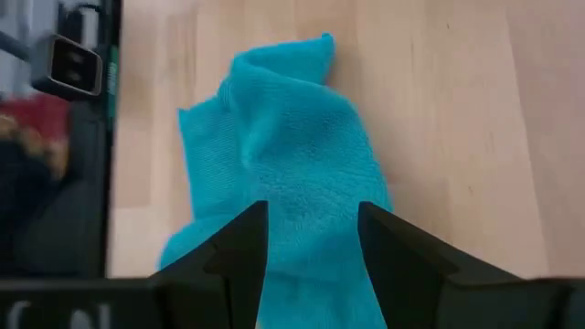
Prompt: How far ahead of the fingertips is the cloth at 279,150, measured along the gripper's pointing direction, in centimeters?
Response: approx. 8.4 cm

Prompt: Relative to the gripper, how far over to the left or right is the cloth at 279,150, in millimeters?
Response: 19 mm to the left

